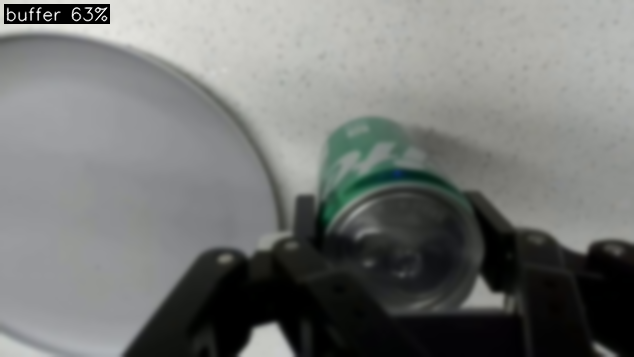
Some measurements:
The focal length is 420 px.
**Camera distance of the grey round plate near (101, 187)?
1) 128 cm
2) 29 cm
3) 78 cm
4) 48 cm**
2)

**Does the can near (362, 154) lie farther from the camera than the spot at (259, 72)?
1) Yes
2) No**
2)

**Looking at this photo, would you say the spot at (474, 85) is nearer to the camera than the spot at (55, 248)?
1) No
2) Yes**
2)

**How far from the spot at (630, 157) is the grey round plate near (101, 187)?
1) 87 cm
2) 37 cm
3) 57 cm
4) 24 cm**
2)

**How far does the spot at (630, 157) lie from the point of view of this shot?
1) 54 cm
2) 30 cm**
2)

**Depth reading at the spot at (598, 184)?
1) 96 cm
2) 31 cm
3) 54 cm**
2)

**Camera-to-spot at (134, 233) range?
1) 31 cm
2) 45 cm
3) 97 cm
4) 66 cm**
1)

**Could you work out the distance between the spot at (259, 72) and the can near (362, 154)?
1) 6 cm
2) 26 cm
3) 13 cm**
3)

